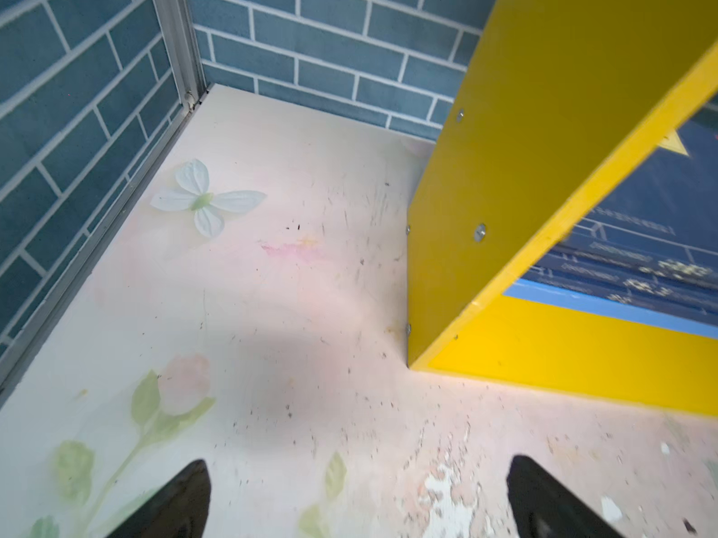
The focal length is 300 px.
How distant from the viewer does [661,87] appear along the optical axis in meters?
0.103

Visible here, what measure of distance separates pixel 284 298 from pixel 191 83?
0.384 metres

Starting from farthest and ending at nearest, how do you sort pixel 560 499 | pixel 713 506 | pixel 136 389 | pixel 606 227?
pixel 713 506, pixel 136 389, pixel 606 227, pixel 560 499

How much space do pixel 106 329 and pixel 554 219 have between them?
33.0 cm

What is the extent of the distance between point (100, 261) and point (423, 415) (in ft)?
1.085

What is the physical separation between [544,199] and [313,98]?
0.460 meters

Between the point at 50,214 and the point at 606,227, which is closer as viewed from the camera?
the point at 606,227

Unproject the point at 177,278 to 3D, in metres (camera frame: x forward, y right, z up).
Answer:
(0.295, -0.176, -0.010)

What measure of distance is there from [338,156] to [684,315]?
0.386 m

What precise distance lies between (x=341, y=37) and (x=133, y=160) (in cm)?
32.3

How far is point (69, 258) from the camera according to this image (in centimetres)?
33.2

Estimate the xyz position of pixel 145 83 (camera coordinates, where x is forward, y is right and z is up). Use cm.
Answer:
(42.1, -28.0, 22.6)

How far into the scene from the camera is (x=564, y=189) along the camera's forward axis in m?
0.133

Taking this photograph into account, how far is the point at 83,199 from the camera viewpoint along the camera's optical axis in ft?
1.126

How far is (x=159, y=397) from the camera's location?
0.762 ft

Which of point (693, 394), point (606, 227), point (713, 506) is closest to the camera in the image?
point (606, 227)

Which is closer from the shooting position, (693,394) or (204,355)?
(204,355)

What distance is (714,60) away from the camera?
3.63 inches

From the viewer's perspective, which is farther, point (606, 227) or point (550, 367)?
point (550, 367)

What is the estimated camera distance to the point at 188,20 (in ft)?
1.467

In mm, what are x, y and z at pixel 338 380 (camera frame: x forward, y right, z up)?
(267, -19, -94)

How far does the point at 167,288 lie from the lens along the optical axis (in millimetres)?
287

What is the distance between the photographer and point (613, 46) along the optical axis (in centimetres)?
12.6
